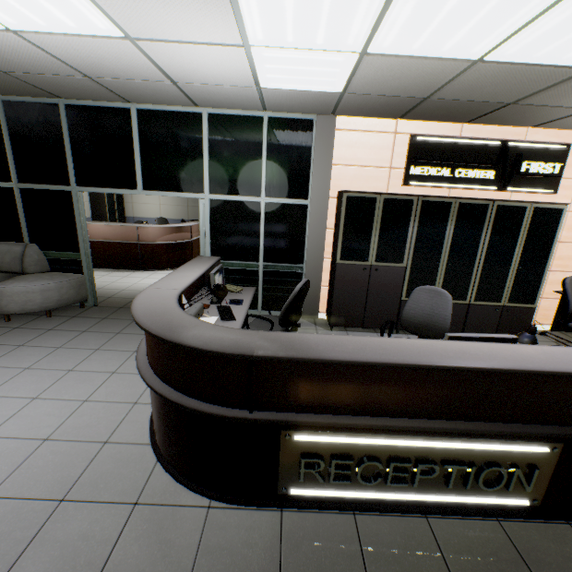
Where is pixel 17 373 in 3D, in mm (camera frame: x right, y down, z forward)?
(-3037, 983, 3370)

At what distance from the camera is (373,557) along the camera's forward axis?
1.79 meters

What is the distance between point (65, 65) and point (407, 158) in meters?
4.48

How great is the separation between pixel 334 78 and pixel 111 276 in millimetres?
6643

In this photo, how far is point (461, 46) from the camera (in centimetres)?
233

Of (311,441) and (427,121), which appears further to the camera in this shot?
(427,121)

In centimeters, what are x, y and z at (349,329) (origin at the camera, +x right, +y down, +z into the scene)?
(107, 74, 497)

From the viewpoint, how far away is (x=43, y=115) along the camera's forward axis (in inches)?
179

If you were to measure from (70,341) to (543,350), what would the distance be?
16.9 ft

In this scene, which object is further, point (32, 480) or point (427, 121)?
point (427, 121)

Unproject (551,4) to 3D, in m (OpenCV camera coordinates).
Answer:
(1.65, -1.75, 1.81)

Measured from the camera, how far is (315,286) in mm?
5190

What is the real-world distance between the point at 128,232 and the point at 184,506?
23.4 ft

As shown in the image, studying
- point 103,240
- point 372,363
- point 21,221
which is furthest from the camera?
point 103,240

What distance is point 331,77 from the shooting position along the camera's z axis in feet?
10.0

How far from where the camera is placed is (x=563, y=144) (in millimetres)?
4474

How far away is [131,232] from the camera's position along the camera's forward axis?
7626 mm

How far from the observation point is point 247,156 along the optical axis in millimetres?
4661

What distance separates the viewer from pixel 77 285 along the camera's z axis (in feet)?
16.6

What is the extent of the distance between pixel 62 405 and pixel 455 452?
3.44m

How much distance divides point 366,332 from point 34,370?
4.49 m

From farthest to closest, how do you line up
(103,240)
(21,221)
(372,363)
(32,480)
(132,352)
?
(103,240), (21,221), (132,352), (32,480), (372,363)

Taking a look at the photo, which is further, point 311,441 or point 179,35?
point 179,35
